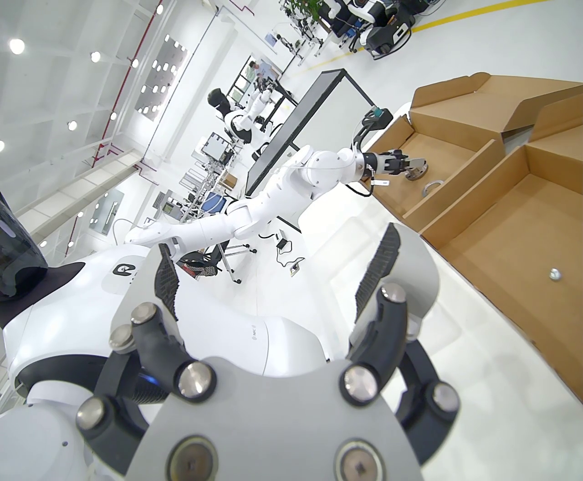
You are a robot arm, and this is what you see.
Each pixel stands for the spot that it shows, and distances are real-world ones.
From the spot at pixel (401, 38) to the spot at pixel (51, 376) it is 151.8 in.
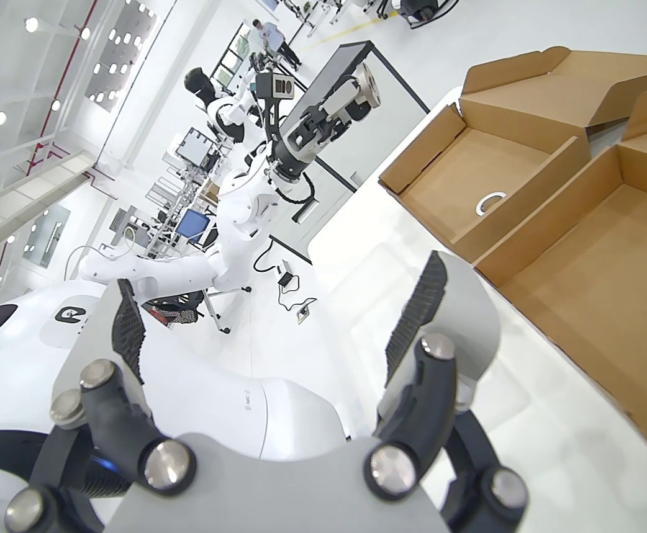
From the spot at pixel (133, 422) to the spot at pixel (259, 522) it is 1.3 in.
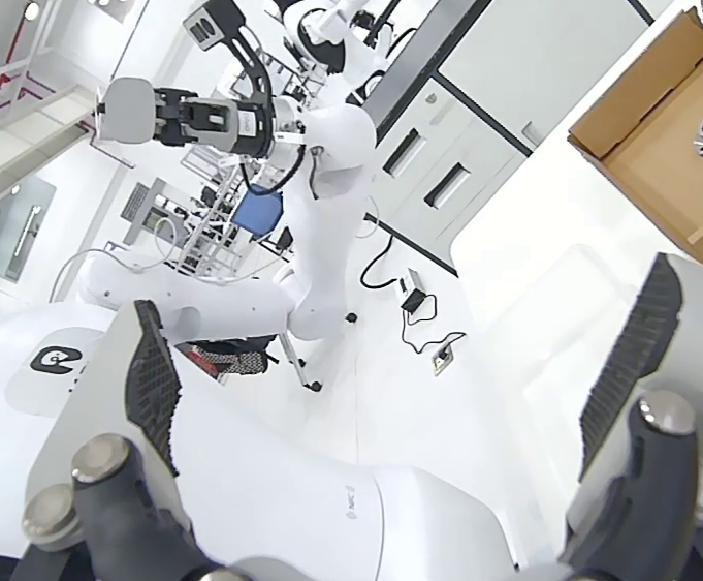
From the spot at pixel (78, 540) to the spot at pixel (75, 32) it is 294.0 in.
